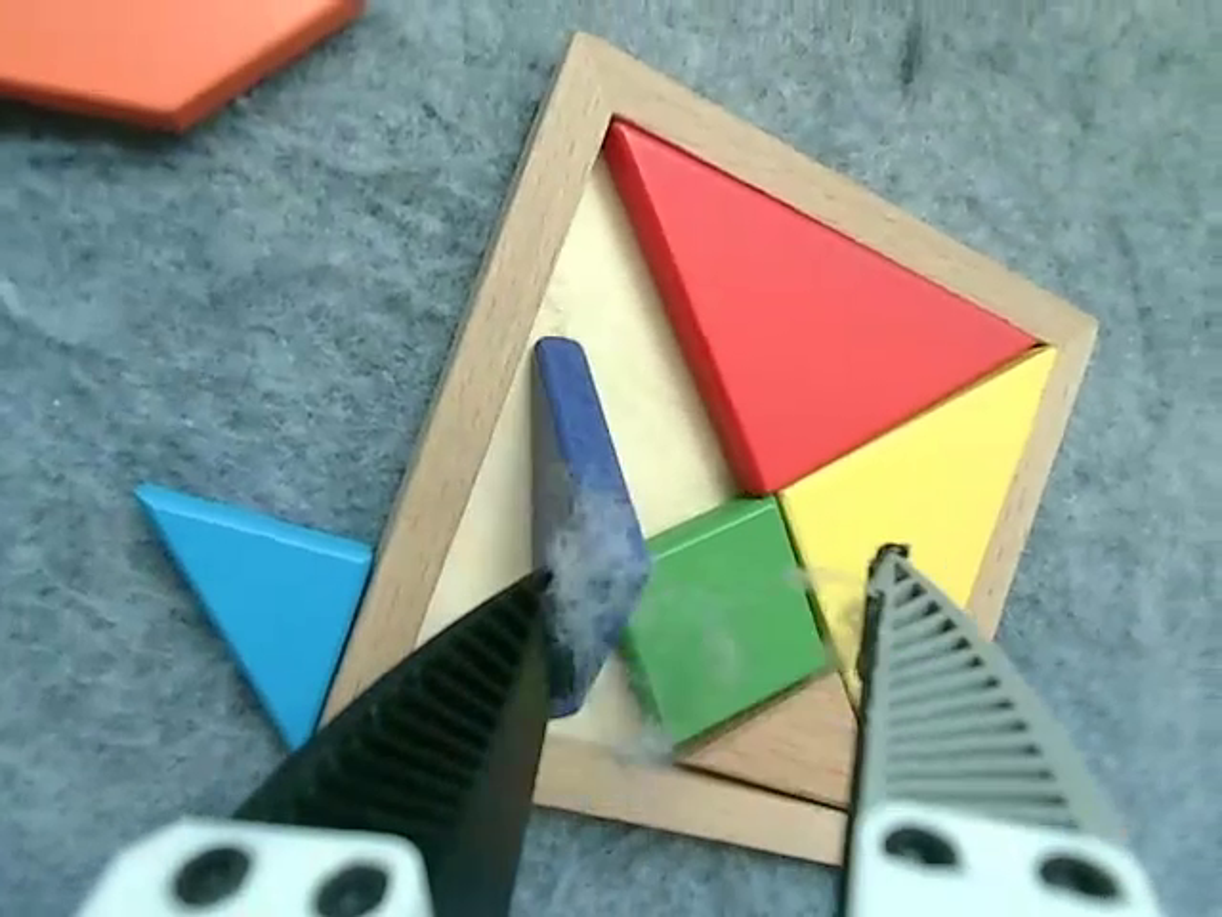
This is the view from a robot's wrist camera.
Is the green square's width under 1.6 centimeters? No.
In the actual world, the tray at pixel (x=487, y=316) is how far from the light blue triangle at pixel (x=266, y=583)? 5.3 centimeters.
